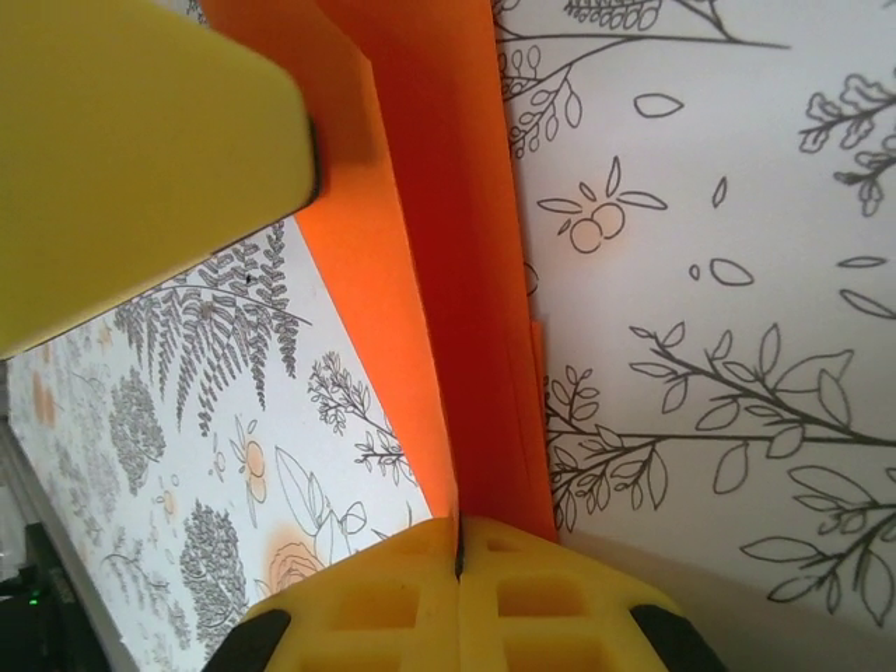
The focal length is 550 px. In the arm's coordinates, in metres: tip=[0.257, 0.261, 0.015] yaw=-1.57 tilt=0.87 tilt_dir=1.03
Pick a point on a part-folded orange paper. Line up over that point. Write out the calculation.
Part-folded orange paper: pixel (412, 224)
Spot straight below the gripper: (477, 535)
Gap right in the image ≈ -0.001 m
Gap up in the image ≈ 0.054 m
Image right, in the arm's axes = (cos(yaw), sin(yaw)) = (cos(-1.57), sin(-1.57)) = (0.001, -1.000)
Image up, in the arm's axes = (-sin(yaw), cos(yaw)) = (1.000, 0.001)
Move = gap right × image right + gap up × image up = -0.001 × (0.001, -1.000) + 0.054 × (1.000, 0.001) = (0.054, 0.001) m
Target = tip + move = (0.257, 0.261) + (0.054, 0.001) = (0.311, 0.262) m
Length of the move = √(0.054² + 0.001²) = 0.054 m
Lined up before the move (within 0.02 m)? 0.054 ≥ 0.02, so no
